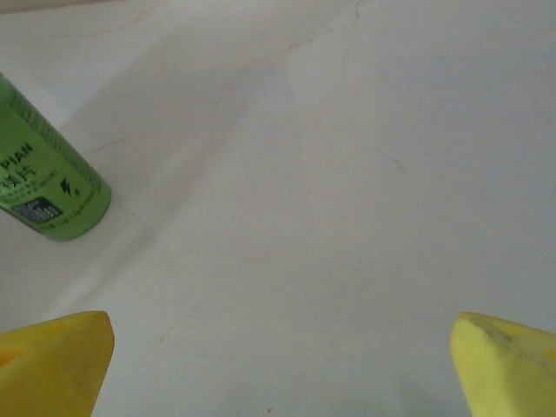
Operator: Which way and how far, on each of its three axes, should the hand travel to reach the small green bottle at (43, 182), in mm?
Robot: left 121 mm; up 6 mm; forward 91 mm
